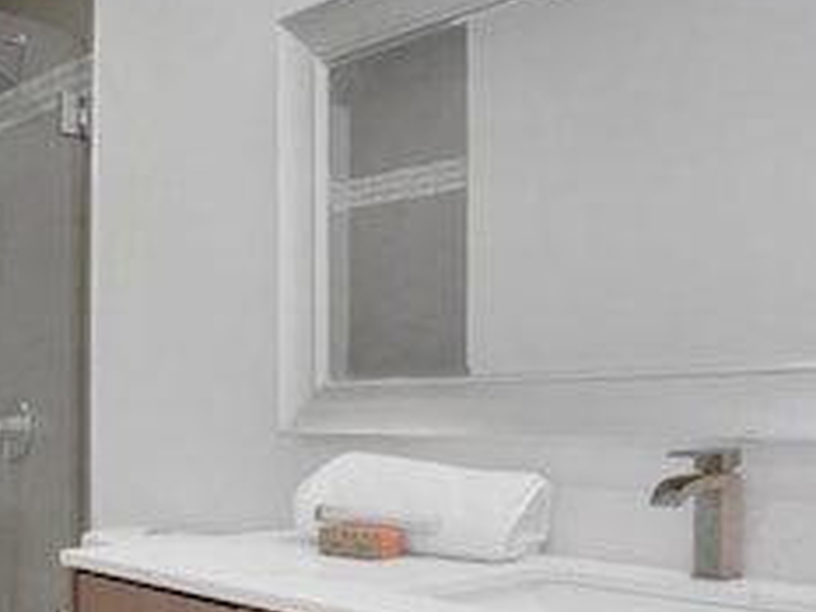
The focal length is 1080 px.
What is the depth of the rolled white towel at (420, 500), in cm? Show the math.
Edge pixels: (295, 492), (551, 522)
True size ~ 37.7 cm
Size in pixels = sqrt((551 - 295)**2 + (522 - 492)**2) = 258 px
Distance from the camera = focal length * true size / size in pixels = 1080 * 37.7 / 258 = 157.8 cm
